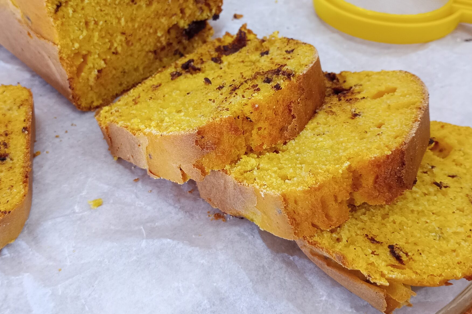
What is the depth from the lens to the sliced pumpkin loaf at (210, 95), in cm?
25.6
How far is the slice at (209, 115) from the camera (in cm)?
25.6
